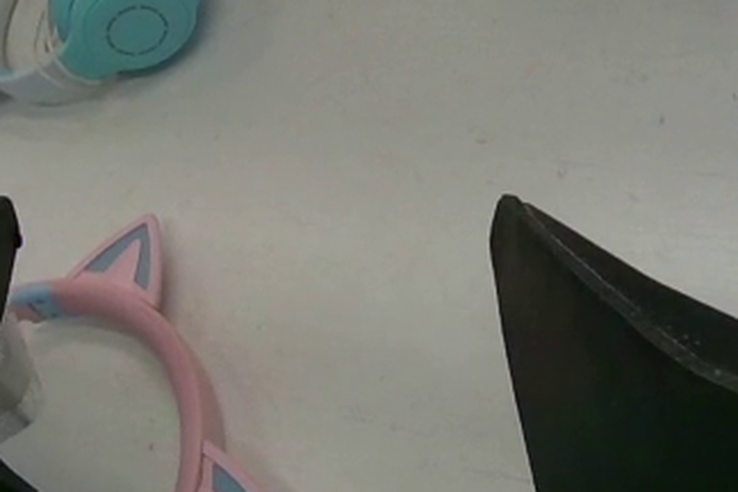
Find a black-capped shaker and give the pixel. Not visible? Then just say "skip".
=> skip
Tool tip moves 10 cm along its heading. Still short of the pink headband near [194, 397] afterwards? Not visible? Then just say "skip".
=> no
